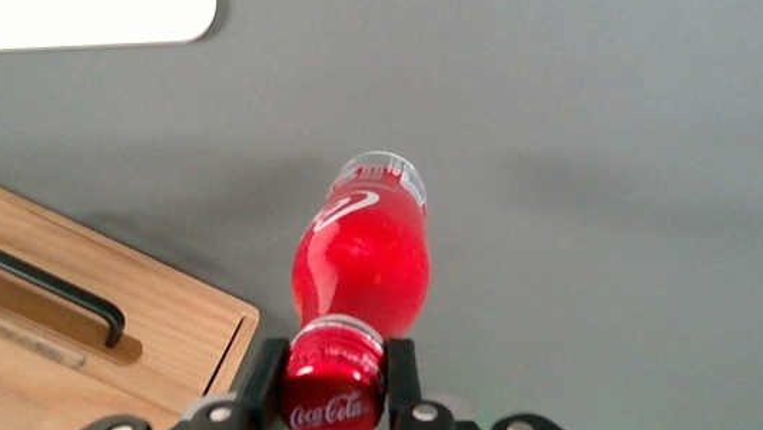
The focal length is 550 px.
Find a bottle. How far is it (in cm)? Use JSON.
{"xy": [360, 274], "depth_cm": 18.0}
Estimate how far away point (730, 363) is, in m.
0.578
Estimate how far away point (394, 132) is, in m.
0.504
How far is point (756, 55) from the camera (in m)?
0.462
